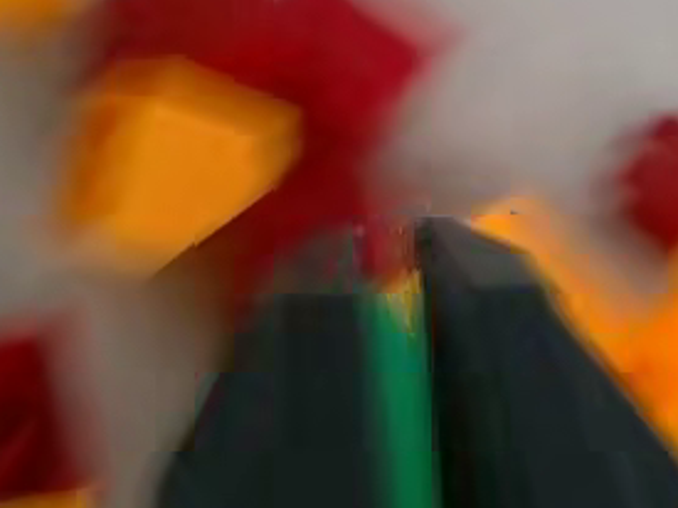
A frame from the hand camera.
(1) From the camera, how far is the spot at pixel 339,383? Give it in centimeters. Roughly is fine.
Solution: 7 centimeters.
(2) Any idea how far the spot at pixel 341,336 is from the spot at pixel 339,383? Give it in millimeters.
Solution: 4 millimeters.
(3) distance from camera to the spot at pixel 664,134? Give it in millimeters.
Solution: 204 millimeters.
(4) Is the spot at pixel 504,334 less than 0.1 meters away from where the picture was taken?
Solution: Yes.
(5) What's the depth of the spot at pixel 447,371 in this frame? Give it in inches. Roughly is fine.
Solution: 3 inches.
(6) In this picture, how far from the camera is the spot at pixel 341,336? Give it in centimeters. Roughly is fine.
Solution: 7 centimeters.
